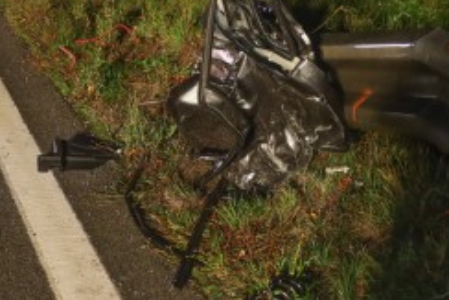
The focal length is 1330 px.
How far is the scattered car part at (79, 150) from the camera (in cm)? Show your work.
Opposite edges: (37, 155), (122, 152)
Actual size ≈ 38.4 cm
Apparent size = √((122 - 37)² + (155 - 152)²) = 85 px
Depth = focal length × actual size / apparent size = 1330 × 38.4 / 85 = 600.8 cm
